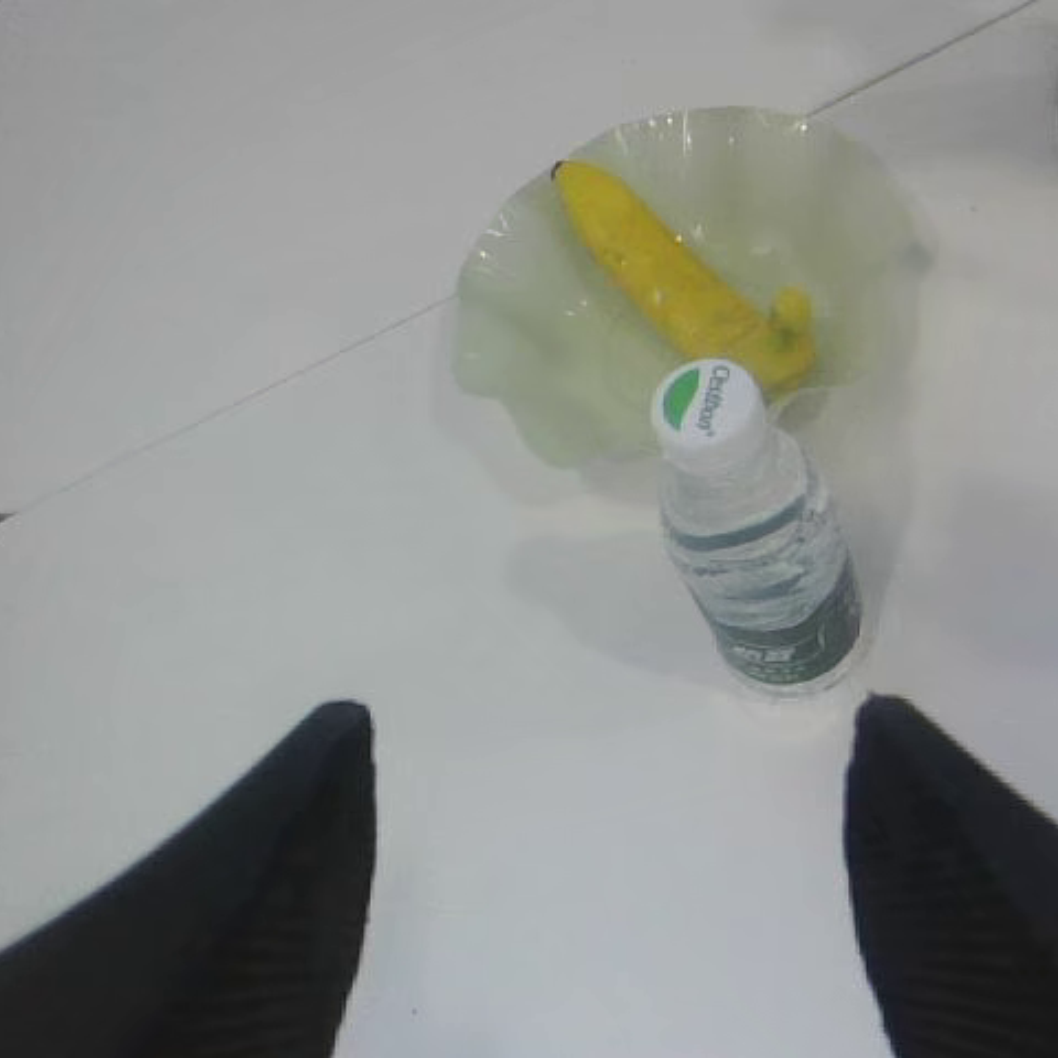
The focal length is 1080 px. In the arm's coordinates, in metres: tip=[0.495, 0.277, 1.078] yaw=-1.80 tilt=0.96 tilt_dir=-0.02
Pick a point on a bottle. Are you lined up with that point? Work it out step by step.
Bottle: at (754, 545)
Going straight down, the gripper lands at: (849, 1054)
Error right in the picture ≈ -0.003 m
Error up in the picture ≈ 0.130 m
Picture right, in the arm's axes = (cos(yaw), sin(yaw)) = (cos(-1.80), sin(-1.80)) = (-0.227, -0.974)
Picture up, in the arm's axes = (-sin(yaw), cos(yaw)) = (0.974, -0.227)
Move = error right · picture right + error up · picture up = -0.003 · (-0.227, -0.974) + 0.130 · (0.974, -0.227) = (0.127, -0.027) m
New position = tip + move = (0.495, 0.277) + (0.127, -0.027) = (0.622, 0.250) m
Length of the move = √(0.127² + (-0.027)²) = 0.130 m
Lined up (within 0.02 m)? 0.130 ≥ 0.02, so no
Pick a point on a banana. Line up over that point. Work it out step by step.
Banana: at (697, 309)
Going straight down, the gripper lands at: (849, 1054)
Error right in the picture ≈ -0.030 m
Error up in the picture ≈ 0.304 m
Picture right, in the arm's axes = (cos(yaw), sin(yaw)) = (cos(-1.80), sin(-1.80)) = (-0.227, -0.974)
Picture up, in the arm's axes = (-sin(yaw), cos(yaw)) = (0.974, -0.227)
Move = error right · picture right + error up · picture up = -0.030 · (-0.227, -0.974) + 0.304 · (0.974, -0.227) = (0.303, -0.040) m
New position = tip + move = (0.495, 0.277) + (0.303, -0.040) = (0.798, 0.237) m
Length of the move = √(0.303² + (-0.040)²) = 0.306 m
Lined up to begin with (within 0.02 m)? 0.306 ≥ 0.02, so no
